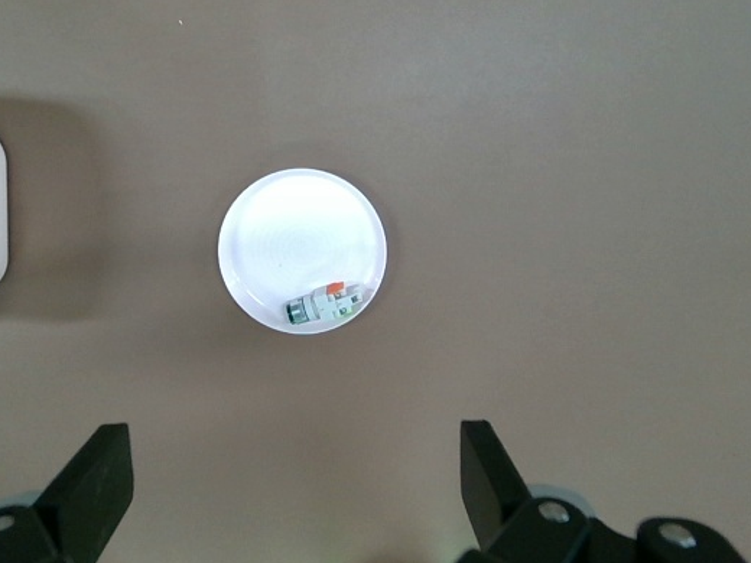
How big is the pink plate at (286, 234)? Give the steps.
Actual size ≈ 18.3 cm
Opposite edges: (218, 251), (386, 251)
Size in the image = 386 - 218 = 168 px
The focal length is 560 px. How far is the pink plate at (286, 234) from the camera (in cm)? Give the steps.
Distance from the camera = focal length × actual size / size in the image = 560 × 18.3 / 168 = 61.0 cm
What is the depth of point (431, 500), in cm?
66.9
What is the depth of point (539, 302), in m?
0.627
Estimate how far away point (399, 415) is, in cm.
65.3
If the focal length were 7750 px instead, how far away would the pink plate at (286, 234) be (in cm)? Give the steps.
Distance from the camera = focal length × actual size / size in the image = 7750 × 18.3 / 168 = 844.2 cm
